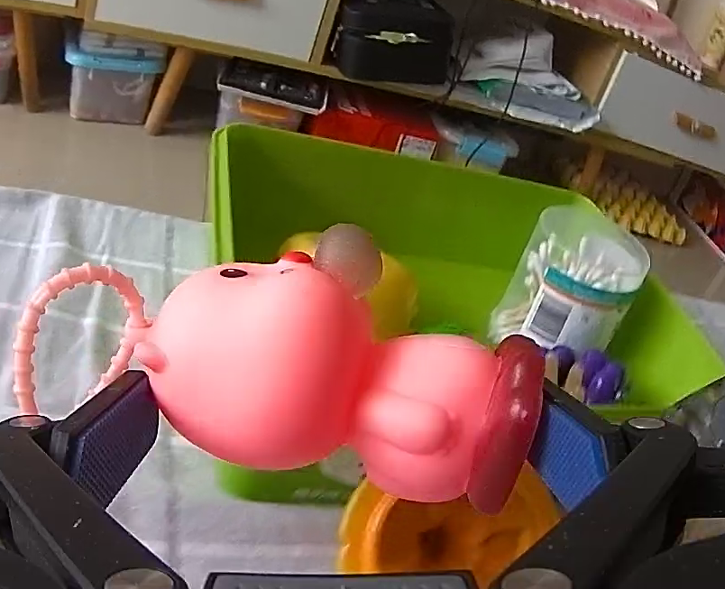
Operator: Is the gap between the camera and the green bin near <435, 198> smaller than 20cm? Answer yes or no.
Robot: no
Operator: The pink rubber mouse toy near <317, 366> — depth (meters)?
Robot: 0.126
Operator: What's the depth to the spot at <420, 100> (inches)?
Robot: 48.6
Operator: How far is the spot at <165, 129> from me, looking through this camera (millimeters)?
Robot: 1124
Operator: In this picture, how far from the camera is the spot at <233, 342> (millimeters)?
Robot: 125
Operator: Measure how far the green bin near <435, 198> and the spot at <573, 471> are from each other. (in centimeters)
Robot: 30.7
